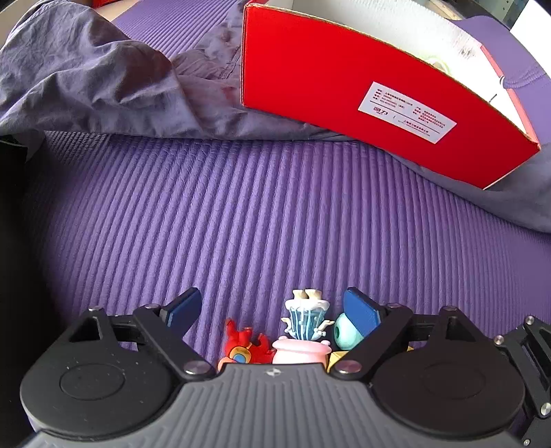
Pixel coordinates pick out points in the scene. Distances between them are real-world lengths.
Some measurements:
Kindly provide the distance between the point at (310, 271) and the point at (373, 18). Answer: About 345 mm apart.
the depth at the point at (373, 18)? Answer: Its depth is about 247 mm.
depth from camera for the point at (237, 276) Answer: The camera is 181 mm from the point at (237, 276).
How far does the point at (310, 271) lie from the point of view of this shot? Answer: 187 mm from the camera.
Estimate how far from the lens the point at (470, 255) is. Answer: Somewhere near 204 mm.
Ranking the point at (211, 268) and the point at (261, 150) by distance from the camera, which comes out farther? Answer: The more distant is the point at (261, 150).
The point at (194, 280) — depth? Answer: Depth: 177 mm.
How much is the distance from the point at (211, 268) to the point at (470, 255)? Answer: Close to 245 mm.
